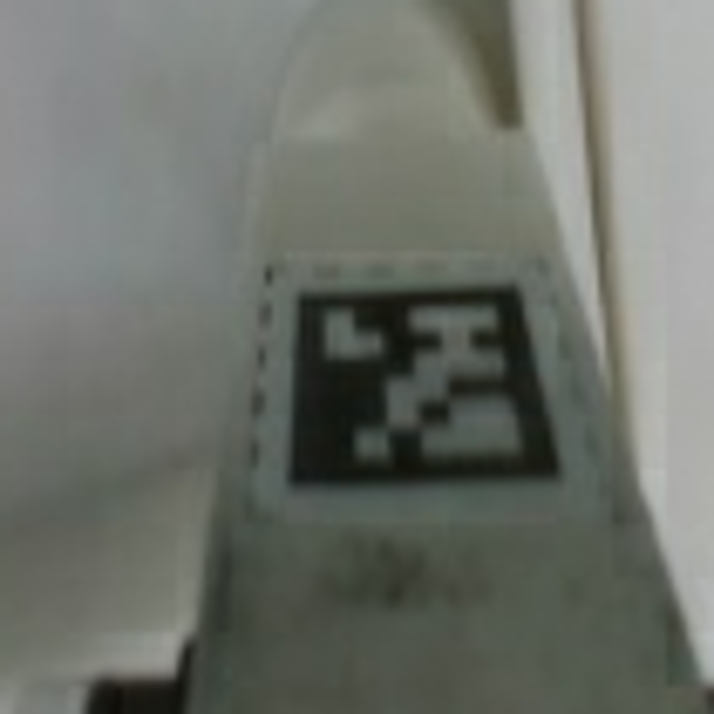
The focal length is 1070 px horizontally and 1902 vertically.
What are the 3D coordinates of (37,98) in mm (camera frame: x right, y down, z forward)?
(-47, -21, 155)

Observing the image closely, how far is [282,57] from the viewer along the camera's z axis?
152 mm

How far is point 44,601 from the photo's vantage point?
0.165 metres

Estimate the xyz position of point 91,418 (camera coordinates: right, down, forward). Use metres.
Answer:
(-0.041, 0.005, 0.168)

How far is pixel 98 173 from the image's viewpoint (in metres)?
0.158

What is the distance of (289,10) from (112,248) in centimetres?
3.4

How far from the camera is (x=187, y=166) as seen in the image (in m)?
0.157

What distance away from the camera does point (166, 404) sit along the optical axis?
167 mm

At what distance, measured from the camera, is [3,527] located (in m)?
0.174

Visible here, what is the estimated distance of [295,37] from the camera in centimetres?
15.1

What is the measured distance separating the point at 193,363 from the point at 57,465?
2.4cm

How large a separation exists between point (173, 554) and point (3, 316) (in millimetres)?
33

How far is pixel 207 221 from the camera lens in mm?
159

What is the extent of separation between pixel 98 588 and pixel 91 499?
11 millimetres

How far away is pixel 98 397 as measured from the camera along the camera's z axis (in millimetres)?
167

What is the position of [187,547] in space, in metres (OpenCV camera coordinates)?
(-0.026, 0.016, 0.164)
